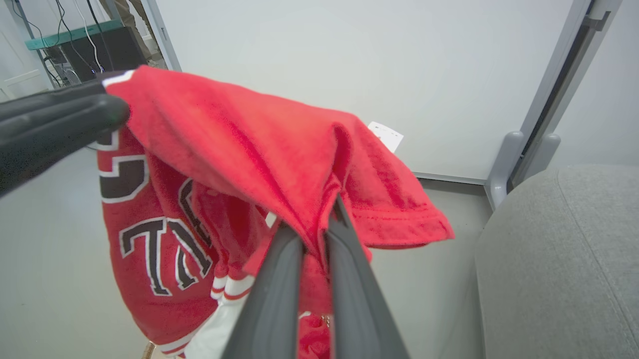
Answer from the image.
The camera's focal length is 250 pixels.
Depth estimate for point (470,180), please. Measure in mm. Just the number.
Answer: 700
Give me the depth of point (122,189). Measure in mm. Just the number.
Answer: 118
What depth would a depth sensor at the camera report for point (523,253)? Measure in mm. Just the number.
Answer: 306
depth check: point (271,48) vs point (138,116), which is farther
Answer: point (271,48)
quick q: point (574,336) farther from cam than point (533,189)? Write 1 for yes and 0 for no.
Answer: 0
